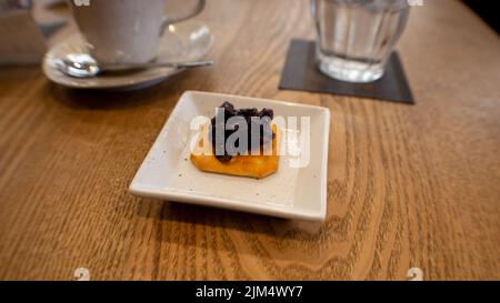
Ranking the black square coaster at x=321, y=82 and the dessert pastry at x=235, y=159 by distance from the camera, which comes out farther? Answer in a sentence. The black square coaster is further.
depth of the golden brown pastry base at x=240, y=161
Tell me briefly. Looks like 24.3 centimeters.
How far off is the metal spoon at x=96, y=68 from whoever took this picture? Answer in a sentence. It's about 31.6 centimeters away.
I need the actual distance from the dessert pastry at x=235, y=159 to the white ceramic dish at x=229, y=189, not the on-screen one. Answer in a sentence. The distance is about 1.9 centimeters.
